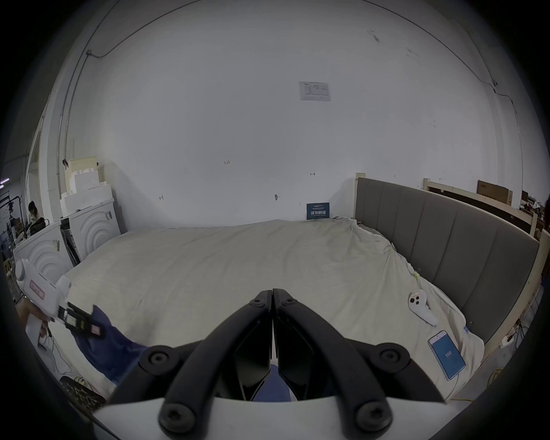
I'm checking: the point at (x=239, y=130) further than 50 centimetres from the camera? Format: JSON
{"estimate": true}
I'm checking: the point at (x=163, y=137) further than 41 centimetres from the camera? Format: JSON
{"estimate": true}
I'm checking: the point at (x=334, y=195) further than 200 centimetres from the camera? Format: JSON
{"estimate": false}
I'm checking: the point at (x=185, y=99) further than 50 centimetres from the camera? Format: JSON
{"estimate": true}
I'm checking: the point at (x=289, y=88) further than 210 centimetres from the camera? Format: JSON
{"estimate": false}
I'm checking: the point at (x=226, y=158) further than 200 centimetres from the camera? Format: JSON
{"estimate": false}
